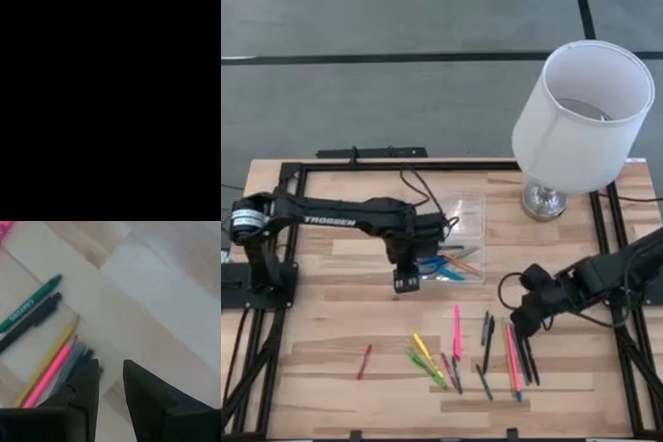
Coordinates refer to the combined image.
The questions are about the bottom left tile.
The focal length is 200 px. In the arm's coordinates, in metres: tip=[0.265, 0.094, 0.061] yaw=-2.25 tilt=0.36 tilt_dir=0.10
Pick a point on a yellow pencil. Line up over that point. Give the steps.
Yellow pencil: at (49, 359)
Spot straight below the gripper: (125, 345)
Gap right in the picture ≈ -0.074 m
Gap up in the picture ≈ -0.016 m
Picture right, in the arm's axes = (cos(yaw), sin(yaw)) = (cos(-2.25), sin(-2.25)) = (-0.628, -0.778)
Picture up, in the arm's axes = (-sin(yaw), cos(yaw)) = (0.778, -0.628)
Move = gap right × picture right + gap up × picture up = -0.074 × (-0.628, -0.778) + (-0.016) × (0.778, -0.628) = (0.034, 0.068) m
Target = tip + move = (0.265, 0.094) + (0.034, 0.068) = (0.299, 0.162) m
Distance to move = √(0.034² + 0.068²) = 0.076 m
Already lined up (within 0.02 m)? 0.076 ≥ 0.02, so no
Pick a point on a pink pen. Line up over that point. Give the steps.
Pink pen: at (49, 377)
Spot straight below the gripper: (125, 345)
Gap right in the picture ≈ -0.074 m
Gap up in the picture ≈ -0.034 m
Picture right, in the arm's axes = (cos(yaw), sin(yaw)) = (cos(-2.25), sin(-2.25)) = (-0.628, -0.778)
Picture up, in the arm's axes = (-sin(yaw), cos(yaw)) = (0.778, -0.628)
Move = gap right × picture right + gap up × picture up = -0.074 × (-0.628, -0.778) + (-0.034) × (0.778, -0.628) = (0.020, 0.079) m
Target = tip + move = (0.265, 0.094) + (0.020, 0.079) = (0.285, 0.173) m
Distance to move = √(0.020² + 0.079²) = 0.081 m
Already lined up (within 0.02 m)? 0.081 ≥ 0.02, so no
